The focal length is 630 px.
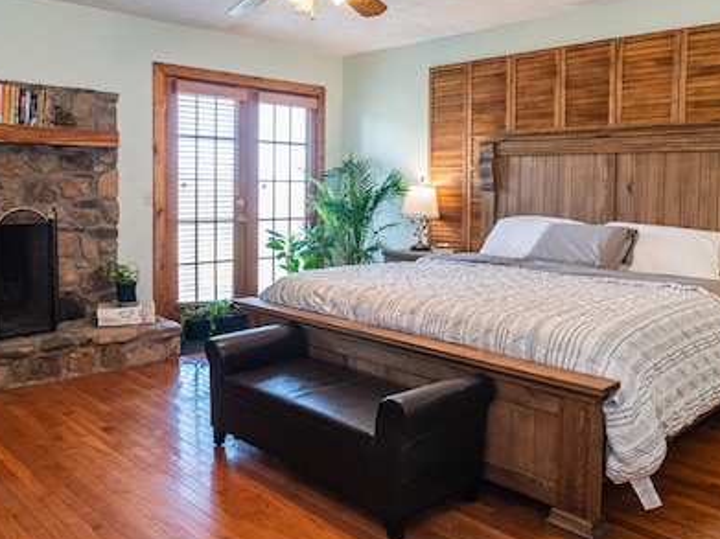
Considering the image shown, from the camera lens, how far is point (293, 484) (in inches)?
114

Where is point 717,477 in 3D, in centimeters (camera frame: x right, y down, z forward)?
(164, 95, 301)

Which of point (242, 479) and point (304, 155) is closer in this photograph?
point (242, 479)

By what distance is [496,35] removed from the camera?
16.7 feet

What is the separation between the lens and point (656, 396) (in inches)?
98.2

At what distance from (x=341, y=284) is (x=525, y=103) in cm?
248

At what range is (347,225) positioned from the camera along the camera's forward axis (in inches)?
228

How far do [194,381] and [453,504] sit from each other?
87.3 inches

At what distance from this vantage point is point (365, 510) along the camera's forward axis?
261 cm

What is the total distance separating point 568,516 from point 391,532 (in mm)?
668

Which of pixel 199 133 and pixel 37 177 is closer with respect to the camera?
pixel 37 177

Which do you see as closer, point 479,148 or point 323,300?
point 323,300

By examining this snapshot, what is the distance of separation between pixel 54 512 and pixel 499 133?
3.93m

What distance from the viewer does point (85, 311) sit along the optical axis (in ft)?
15.9

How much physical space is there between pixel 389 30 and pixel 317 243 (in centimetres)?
203

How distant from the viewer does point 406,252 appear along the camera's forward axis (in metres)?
5.40

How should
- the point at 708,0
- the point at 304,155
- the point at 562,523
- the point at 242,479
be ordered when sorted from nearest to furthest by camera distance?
1. the point at 562,523
2. the point at 242,479
3. the point at 708,0
4. the point at 304,155

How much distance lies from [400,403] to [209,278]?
3673mm

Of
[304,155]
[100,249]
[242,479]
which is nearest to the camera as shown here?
[242,479]

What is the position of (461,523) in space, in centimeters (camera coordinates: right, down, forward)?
(40, 99, 258)

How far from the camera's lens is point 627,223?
434 centimetres

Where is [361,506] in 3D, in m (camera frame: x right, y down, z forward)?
(0.01, 0.93, 2.57)

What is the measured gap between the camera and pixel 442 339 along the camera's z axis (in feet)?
9.38
